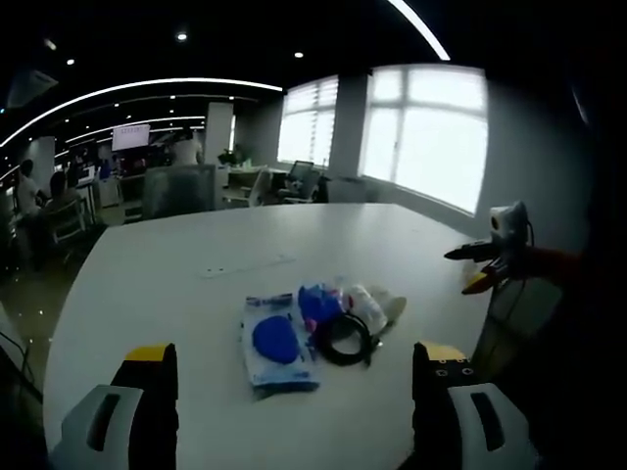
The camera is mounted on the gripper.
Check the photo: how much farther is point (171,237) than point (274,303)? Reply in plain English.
Close to 0.216 m.
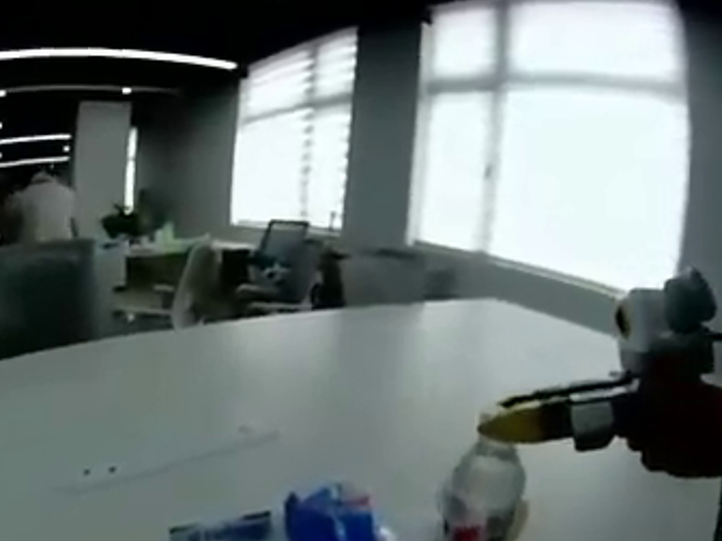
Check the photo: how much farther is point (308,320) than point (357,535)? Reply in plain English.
Close to 0.643 m.
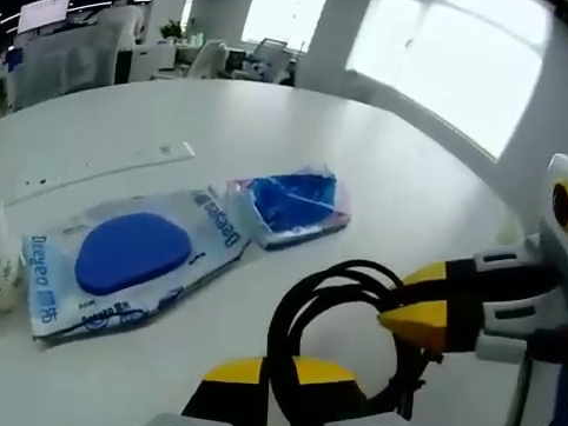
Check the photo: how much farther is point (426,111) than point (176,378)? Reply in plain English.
Close to 1.454 m.
